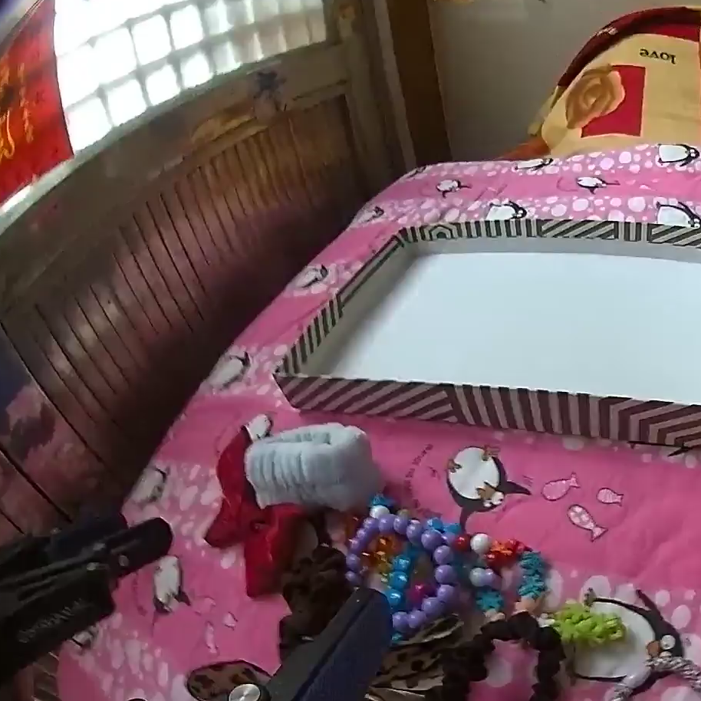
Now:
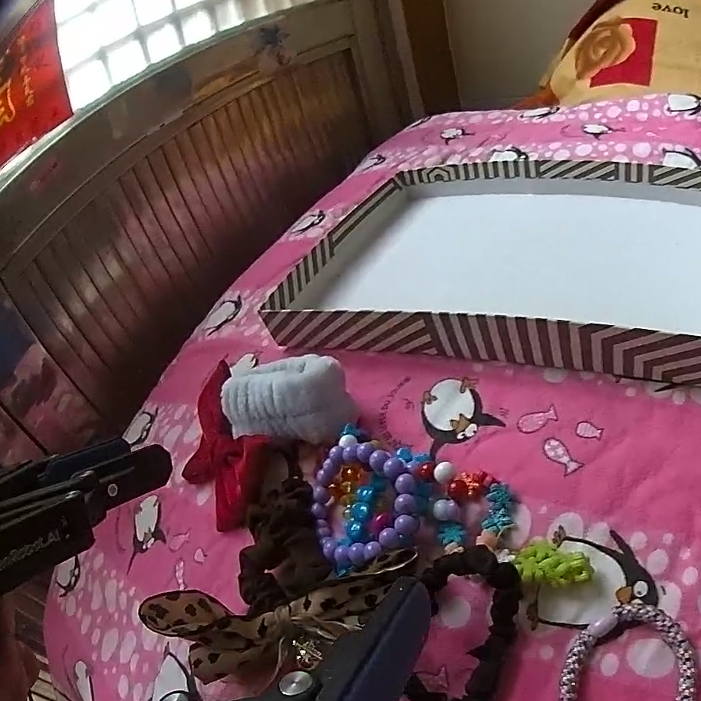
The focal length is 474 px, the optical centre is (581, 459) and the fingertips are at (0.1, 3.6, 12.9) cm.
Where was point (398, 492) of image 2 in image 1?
[437, 563]
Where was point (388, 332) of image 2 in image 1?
[409, 401]
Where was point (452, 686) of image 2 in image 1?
out of view
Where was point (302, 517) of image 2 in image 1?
[342, 587]
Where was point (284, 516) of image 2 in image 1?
[326, 587]
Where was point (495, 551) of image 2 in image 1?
[536, 617]
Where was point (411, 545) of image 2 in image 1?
[451, 612]
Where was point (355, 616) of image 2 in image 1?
[402, 680]
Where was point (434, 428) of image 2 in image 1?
[461, 496]
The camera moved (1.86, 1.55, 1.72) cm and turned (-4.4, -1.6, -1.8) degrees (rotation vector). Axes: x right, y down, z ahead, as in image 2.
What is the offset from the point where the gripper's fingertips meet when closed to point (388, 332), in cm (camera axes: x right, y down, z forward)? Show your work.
In image 1: (409, 401)
Lens distortion: too large to triangulate
Depth ≈ 25.7 cm
Right of the camera ≈ -11.5 cm
Down from the camera ≈ -7.5 cm
From the fingertips = (right, down, depth) - fingertips = (-11.5, -7.5, 25.7) - (0.1, 3.6, 12.9) = (-11.6, -11.1, 12.8) cm
Between the fingers? no
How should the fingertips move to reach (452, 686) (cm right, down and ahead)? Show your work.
In image 1: out of view, so can't triangulate
Depth ≈ 17.0 cm
Right of the camera ≈ -5.2 cm
Down from the camera ≈ 9.1 cm
From the fingertips = (right, down, depth) - fingertips = (-5.2, 9.1, 17.0) - (0.1, 3.6, 12.9) = (-5.3, 5.5, 4.1) cm
Between the fingers? no
